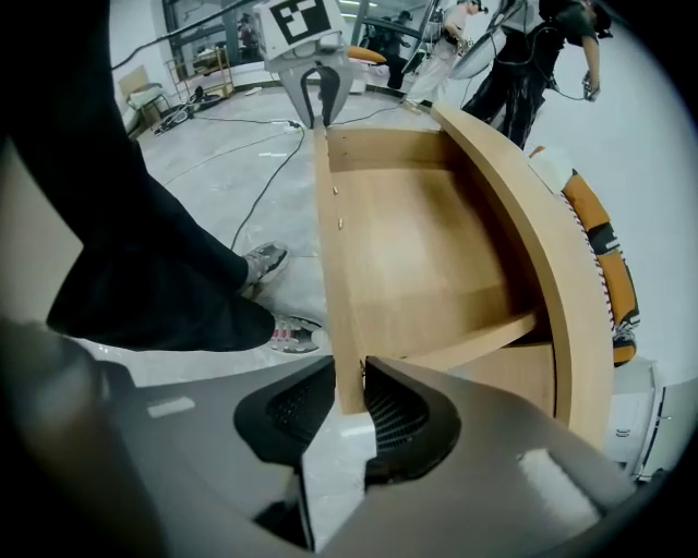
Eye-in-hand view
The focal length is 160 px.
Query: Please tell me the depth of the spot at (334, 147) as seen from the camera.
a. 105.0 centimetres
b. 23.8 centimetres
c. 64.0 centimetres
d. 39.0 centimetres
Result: b. 23.8 centimetres
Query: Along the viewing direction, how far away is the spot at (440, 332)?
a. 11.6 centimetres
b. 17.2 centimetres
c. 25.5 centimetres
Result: b. 17.2 centimetres
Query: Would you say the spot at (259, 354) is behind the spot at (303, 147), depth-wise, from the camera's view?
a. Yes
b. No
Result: b. No
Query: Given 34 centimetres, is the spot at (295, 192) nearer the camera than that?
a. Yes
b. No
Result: b. No
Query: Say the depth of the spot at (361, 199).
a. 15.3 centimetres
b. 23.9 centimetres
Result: b. 23.9 centimetres
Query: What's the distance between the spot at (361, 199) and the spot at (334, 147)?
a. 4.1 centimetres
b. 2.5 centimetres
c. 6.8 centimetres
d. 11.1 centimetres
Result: d. 11.1 centimetres
